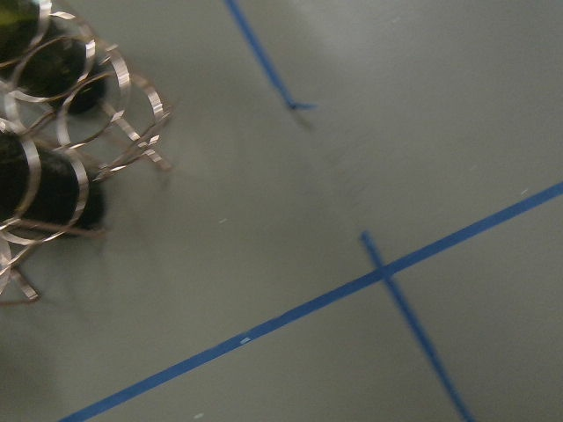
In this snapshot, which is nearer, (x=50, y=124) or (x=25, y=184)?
(x=25, y=184)

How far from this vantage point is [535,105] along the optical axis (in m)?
0.371

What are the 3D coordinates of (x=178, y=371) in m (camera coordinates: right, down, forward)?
(-0.091, 0.139, 0.360)

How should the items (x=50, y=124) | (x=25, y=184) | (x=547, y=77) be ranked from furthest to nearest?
(x=50, y=124) → (x=547, y=77) → (x=25, y=184)

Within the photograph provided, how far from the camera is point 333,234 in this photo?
0.367m

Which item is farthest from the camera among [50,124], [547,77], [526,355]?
[50,124]

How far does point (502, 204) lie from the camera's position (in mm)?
360

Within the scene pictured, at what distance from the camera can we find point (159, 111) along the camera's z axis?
39.7cm

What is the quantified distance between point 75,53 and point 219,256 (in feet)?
0.726

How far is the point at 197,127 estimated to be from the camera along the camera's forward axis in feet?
1.287

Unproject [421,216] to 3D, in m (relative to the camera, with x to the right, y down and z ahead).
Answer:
(0.124, 0.003, 0.364)

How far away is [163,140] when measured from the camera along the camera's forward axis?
15.49 inches

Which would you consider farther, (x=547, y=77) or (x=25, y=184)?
(x=547, y=77)

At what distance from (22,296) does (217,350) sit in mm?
192

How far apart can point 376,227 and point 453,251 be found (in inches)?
2.73

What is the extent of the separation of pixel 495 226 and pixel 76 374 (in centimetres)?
39.4

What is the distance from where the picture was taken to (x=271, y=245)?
370mm

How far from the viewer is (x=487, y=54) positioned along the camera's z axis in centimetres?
38.2

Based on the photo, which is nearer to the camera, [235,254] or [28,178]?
[28,178]

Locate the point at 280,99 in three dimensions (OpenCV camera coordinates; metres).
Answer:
(-0.002, -0.109, 0.390)

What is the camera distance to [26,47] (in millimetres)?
328

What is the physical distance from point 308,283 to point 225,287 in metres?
0.074

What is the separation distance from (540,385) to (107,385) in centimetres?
36.9
